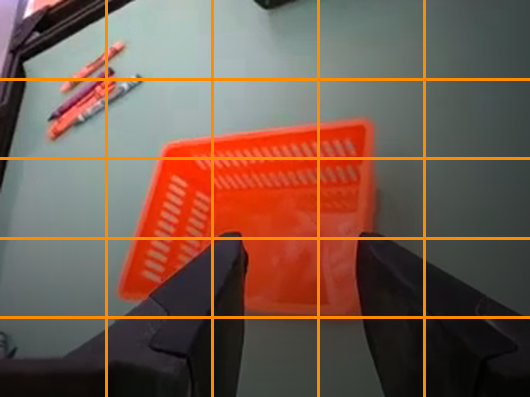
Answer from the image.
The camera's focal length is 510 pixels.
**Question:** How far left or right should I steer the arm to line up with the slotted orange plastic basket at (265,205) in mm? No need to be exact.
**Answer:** 3 mm left.

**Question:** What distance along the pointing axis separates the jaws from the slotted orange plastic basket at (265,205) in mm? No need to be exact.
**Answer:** 232 mm.

